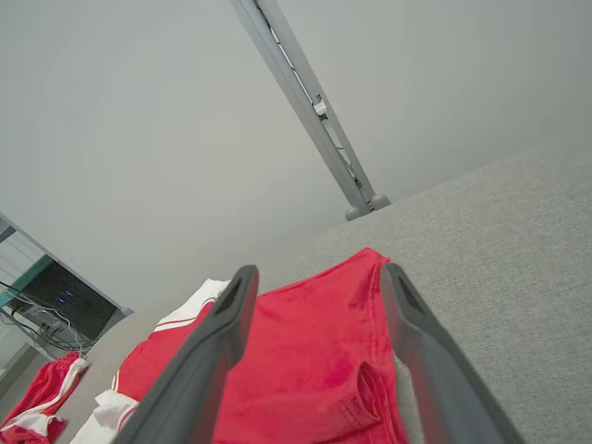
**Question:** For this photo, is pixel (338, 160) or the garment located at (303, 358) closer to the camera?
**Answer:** the garment located at (303, 358)

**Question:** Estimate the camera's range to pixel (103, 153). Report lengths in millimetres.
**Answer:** 777 mm

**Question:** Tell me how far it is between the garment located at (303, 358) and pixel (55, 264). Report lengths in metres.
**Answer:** 1.740 m

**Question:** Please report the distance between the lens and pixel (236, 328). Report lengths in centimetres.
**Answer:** 8.0 cm

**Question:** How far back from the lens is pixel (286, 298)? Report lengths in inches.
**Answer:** 13.7 in

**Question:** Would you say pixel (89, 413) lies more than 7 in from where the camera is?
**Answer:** yes

